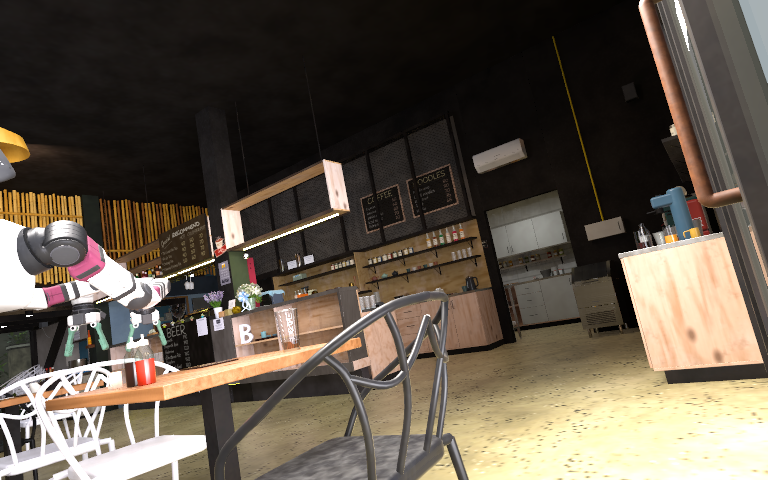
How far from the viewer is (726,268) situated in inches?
115.62

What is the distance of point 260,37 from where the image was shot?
567.6 centimetres

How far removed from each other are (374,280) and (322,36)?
4.31m

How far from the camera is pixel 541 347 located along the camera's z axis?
20.045ft

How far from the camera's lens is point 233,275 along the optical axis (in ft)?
21.78

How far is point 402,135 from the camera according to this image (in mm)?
8338

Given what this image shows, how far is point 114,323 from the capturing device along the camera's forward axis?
947.0cm

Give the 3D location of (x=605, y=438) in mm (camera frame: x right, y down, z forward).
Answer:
(1116, 1000, 2328)

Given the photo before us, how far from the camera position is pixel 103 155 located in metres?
8.00

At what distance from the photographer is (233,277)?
21.756 ft

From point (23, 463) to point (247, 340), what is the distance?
4.07m

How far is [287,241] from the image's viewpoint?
10265mm

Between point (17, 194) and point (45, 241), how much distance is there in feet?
31.65

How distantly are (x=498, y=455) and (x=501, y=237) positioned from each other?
751.7 cm

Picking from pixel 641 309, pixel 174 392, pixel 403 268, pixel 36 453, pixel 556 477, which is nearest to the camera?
pixel 174 392

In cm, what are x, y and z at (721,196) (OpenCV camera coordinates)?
(58.1, -7.5, 79.5)

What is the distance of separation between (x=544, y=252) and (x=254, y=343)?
597.2cm

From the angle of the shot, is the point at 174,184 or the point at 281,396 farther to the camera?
the point at 174,184

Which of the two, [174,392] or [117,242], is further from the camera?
[117,242]

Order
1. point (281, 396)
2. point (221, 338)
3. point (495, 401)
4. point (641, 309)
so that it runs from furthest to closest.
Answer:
1. point (221, 338)
2. point (495, 401)
3. point (641, 309)
4. point (281, 396)

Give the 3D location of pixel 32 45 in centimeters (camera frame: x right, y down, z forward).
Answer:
(-385.1, -213.1, 506.4)

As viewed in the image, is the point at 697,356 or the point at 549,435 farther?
the point at 697,356

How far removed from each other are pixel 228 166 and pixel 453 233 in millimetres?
3729
